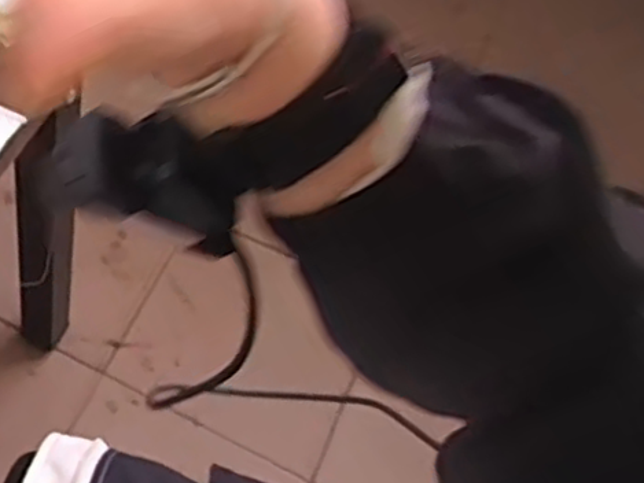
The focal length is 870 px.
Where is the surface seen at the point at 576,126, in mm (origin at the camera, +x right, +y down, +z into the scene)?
(75, -37, 305)

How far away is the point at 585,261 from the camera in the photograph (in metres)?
0.295

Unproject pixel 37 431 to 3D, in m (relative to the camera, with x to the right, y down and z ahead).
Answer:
(-0.379, 0.258, 1.118)

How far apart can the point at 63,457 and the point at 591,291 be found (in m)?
0.332

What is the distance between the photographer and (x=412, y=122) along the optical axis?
26.5 centimetres

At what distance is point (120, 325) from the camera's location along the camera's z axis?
117.6 centimetres

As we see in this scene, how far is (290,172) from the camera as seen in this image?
10.72 inches

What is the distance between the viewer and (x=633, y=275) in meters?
0.299

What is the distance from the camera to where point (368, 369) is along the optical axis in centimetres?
33.7

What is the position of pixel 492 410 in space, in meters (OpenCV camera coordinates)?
(0.054, 0.058, 0.332)

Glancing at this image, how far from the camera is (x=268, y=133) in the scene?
0.256 metres

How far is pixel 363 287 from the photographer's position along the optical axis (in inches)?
12.56

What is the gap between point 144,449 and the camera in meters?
1.164

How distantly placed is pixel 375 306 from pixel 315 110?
9.4cm
